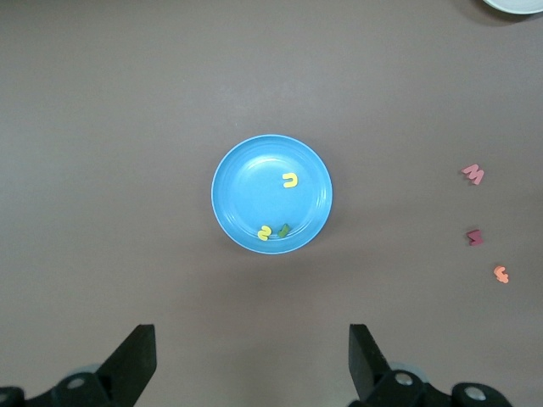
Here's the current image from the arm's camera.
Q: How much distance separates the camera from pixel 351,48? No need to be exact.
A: It's roughly 21 inches from the lens.
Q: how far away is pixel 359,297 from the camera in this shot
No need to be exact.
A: Close to 23 inches.
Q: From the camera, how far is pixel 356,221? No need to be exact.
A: That's 22 inches.
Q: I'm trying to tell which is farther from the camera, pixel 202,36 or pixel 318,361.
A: Pixel 318,361 is further away.
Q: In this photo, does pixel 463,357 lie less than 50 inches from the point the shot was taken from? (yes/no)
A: yes
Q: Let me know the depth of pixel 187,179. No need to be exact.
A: It's about 22 inches away.
